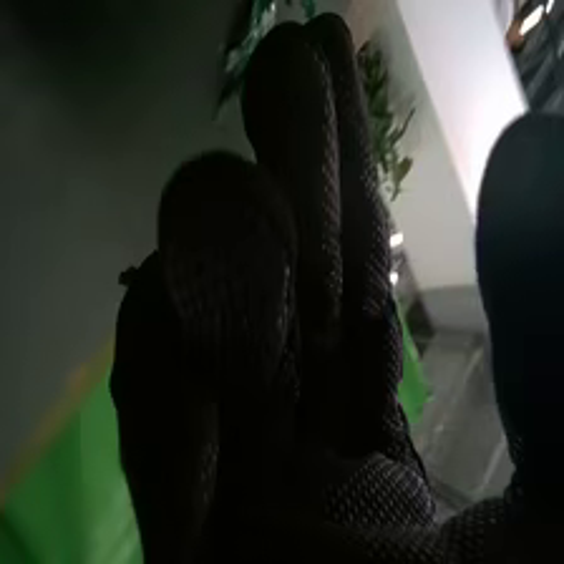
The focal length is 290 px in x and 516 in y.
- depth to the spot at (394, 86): 2.74 m.
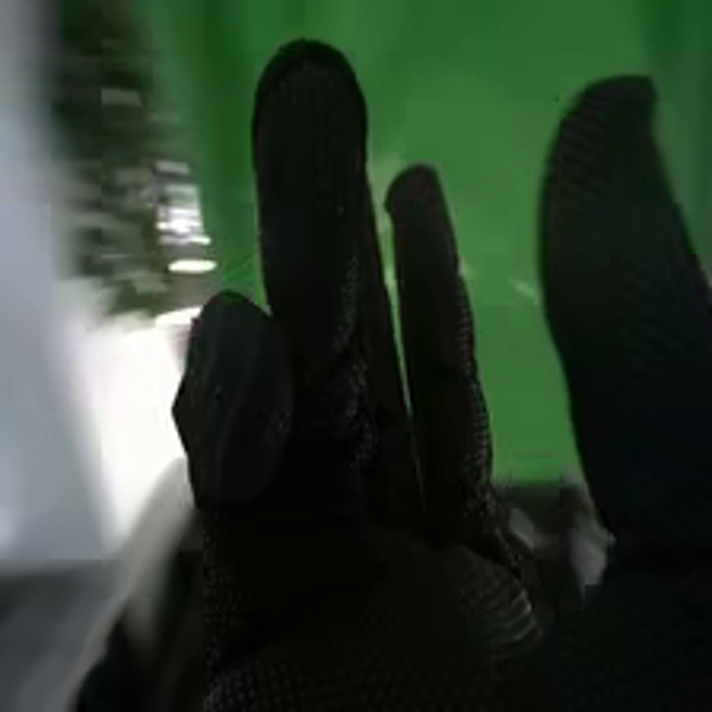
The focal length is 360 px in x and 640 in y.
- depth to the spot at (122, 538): 2.79 m.
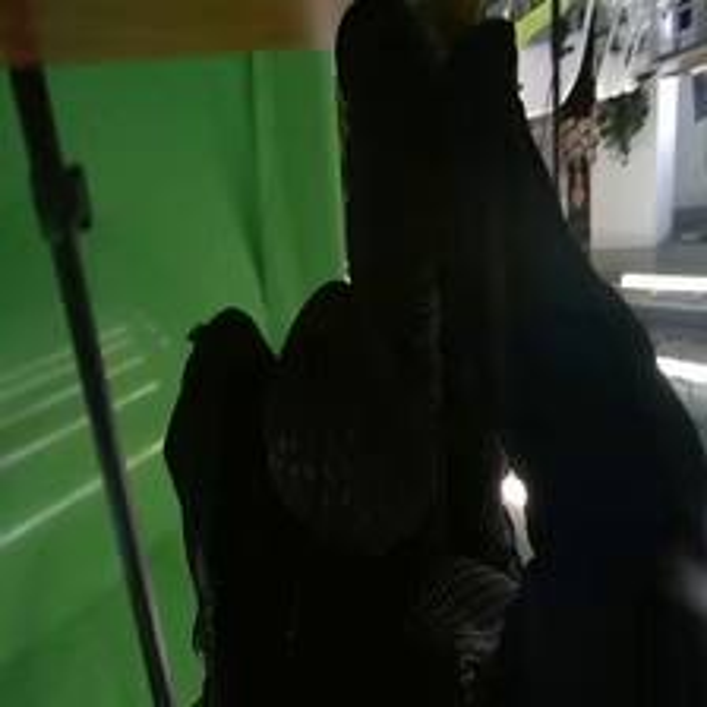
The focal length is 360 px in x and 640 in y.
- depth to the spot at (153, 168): 1.06 m.
